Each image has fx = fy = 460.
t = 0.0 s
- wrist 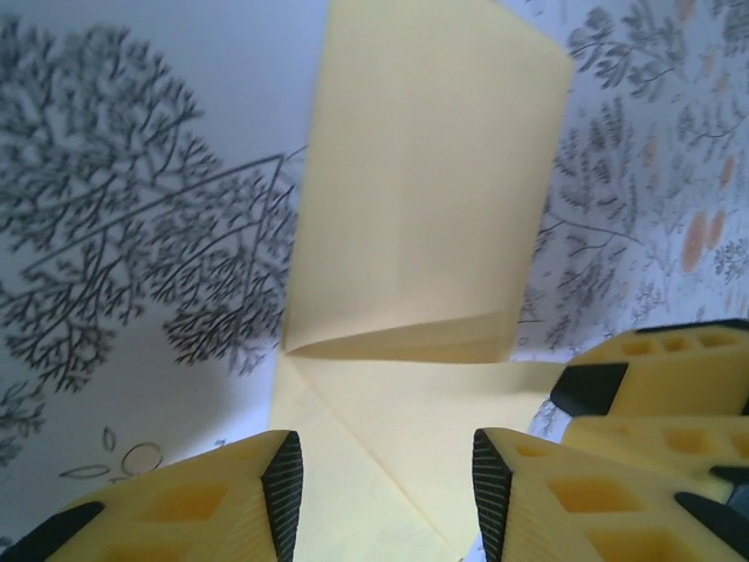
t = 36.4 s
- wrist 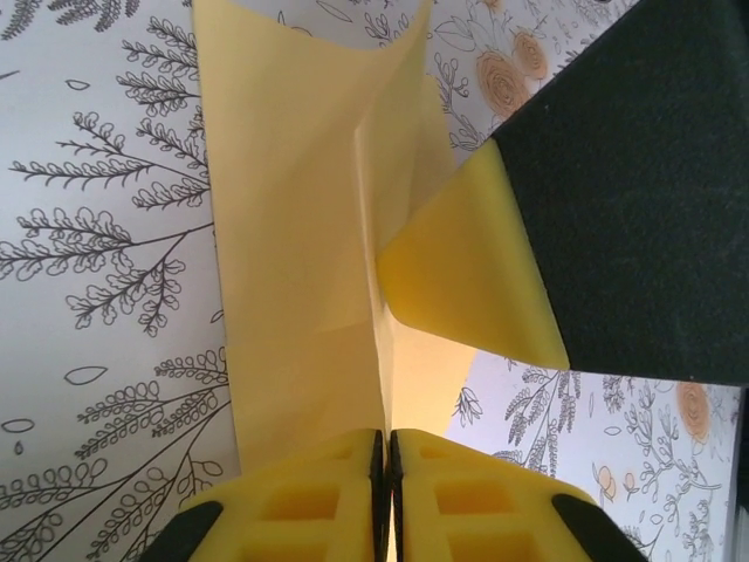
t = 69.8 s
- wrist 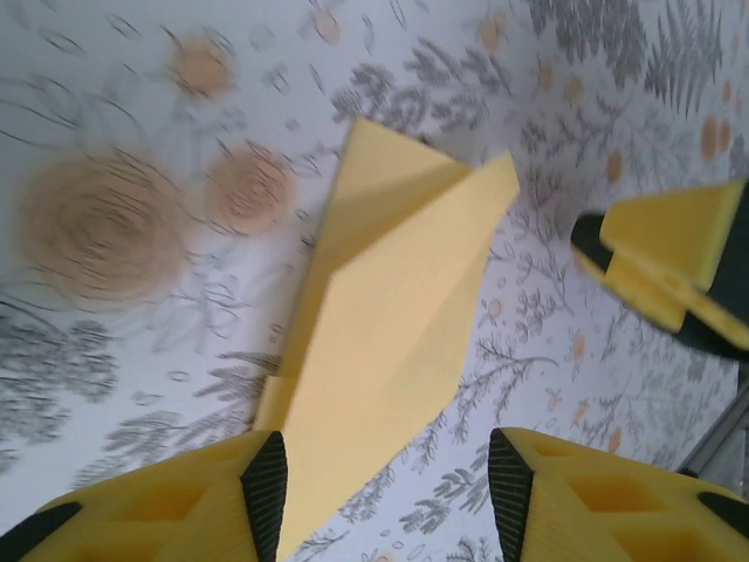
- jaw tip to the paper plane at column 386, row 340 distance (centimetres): 7.3
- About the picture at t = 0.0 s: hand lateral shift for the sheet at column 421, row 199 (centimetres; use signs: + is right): 1.0
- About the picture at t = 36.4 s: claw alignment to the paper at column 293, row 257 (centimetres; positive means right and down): -2.5, -2.4
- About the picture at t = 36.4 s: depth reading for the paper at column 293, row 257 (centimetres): 12.3
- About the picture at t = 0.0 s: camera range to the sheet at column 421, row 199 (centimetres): 12.4
